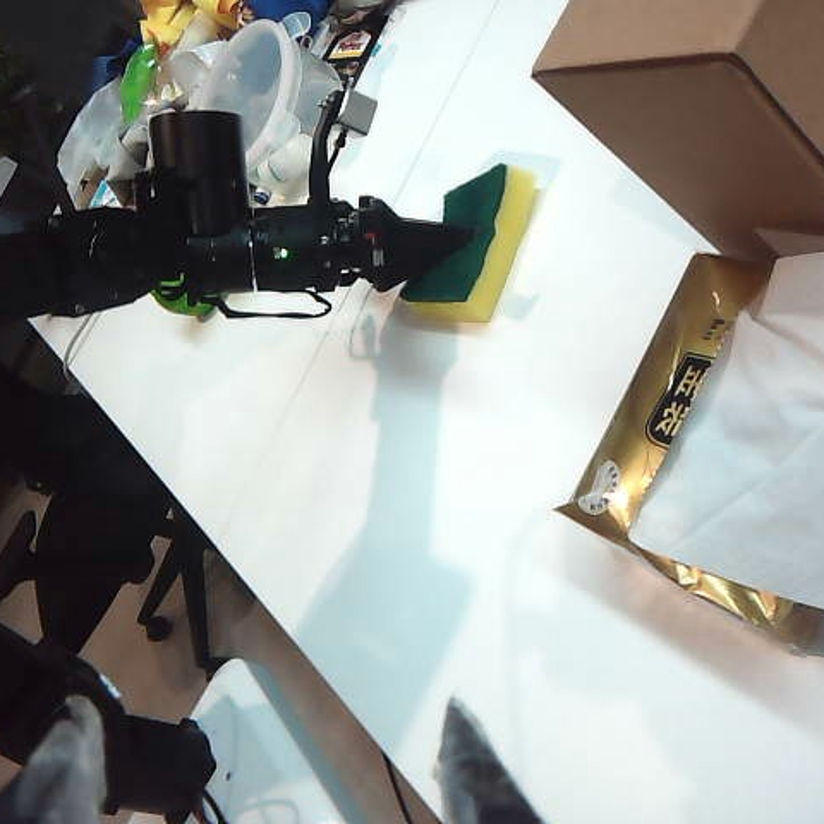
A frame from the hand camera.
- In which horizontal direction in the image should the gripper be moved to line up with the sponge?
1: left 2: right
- 2
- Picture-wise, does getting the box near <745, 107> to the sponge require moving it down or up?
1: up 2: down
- 2
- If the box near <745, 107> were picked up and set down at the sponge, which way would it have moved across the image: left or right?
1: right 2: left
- 2
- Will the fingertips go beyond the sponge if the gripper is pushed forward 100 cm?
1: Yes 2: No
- 1
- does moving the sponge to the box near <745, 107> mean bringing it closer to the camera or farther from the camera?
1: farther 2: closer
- 2
